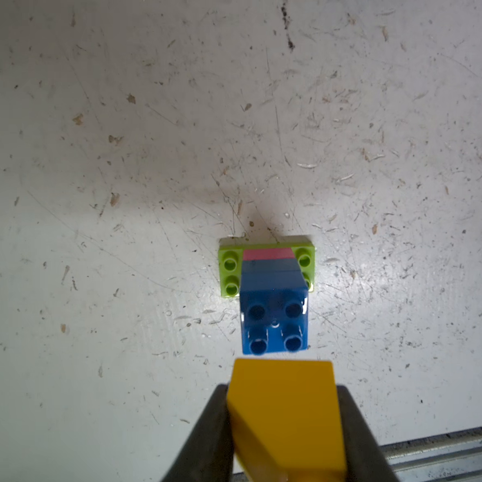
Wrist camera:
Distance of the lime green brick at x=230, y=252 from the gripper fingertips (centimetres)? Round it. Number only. 10
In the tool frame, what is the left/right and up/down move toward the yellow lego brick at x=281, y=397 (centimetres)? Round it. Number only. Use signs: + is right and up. [0, 2]
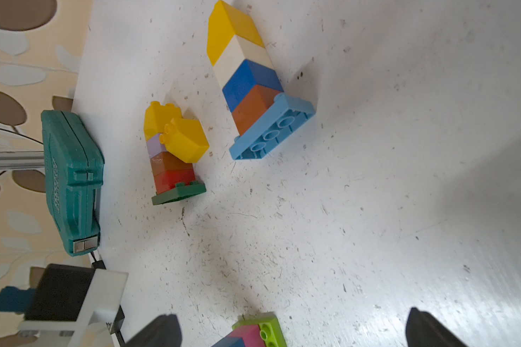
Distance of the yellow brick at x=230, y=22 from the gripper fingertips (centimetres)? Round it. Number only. 18
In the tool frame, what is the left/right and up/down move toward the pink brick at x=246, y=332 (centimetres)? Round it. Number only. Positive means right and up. [-4, -11]
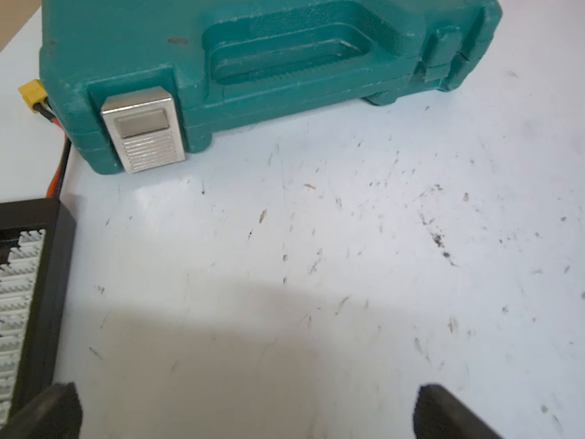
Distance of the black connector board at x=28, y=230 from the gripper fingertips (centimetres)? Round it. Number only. 12
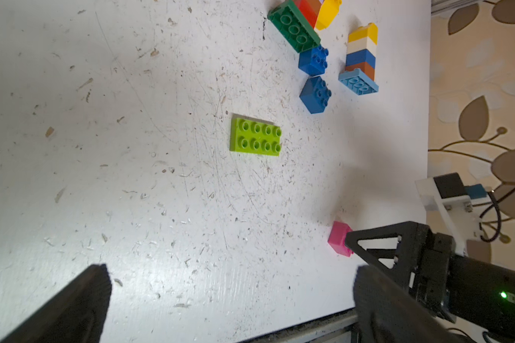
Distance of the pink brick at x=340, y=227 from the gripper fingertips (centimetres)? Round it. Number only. 31
